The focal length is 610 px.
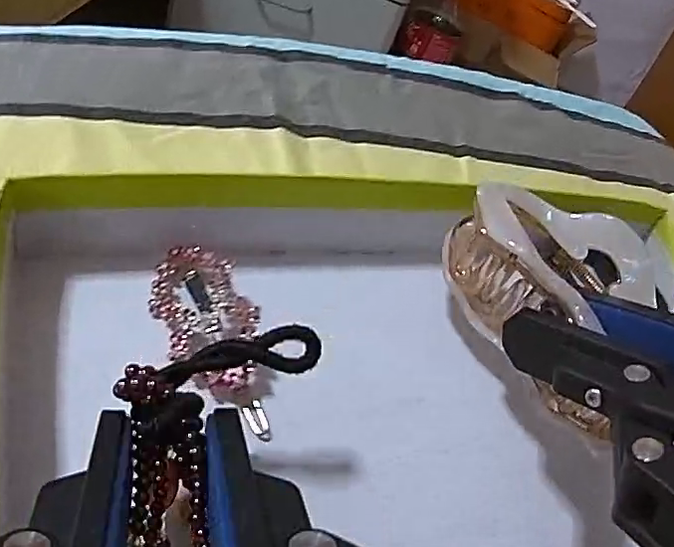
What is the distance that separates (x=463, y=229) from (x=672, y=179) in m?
0.262

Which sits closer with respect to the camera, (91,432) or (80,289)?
(91,432)

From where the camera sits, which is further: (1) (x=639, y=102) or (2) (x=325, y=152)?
(1) (x=639, y=102)

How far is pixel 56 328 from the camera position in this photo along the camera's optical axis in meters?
0.154

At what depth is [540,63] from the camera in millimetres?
1105

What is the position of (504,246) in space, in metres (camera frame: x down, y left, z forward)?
(-0.008, -0.050, 0.177)

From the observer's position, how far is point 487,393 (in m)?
0.198

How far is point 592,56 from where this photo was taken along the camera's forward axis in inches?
52.37

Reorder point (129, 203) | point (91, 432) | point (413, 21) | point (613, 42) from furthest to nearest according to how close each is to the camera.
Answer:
point (613, 42)
point (413, 21)
point (129, 203)
point (91, 432)

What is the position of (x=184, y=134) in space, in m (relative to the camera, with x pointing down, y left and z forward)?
(-0.053, 0.056, 0.222)

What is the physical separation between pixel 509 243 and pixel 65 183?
127mm

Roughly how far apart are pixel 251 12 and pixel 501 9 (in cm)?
48.8

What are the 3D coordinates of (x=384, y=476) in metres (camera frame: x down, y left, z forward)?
(0.056, -0.015, 0.166)

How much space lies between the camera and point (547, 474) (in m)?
0.188

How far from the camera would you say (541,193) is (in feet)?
0.740

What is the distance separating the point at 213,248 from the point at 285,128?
7.9 centimetres

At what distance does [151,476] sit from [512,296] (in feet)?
0.379

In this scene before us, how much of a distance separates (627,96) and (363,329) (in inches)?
58.18

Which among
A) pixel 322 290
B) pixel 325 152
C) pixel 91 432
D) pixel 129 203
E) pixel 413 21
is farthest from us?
pixel 413 21

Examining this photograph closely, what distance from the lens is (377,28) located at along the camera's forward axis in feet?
3.106

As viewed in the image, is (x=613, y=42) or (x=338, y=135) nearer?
(x=338, y=135)

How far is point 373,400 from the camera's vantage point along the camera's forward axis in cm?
18.0

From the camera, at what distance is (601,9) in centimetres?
124.4
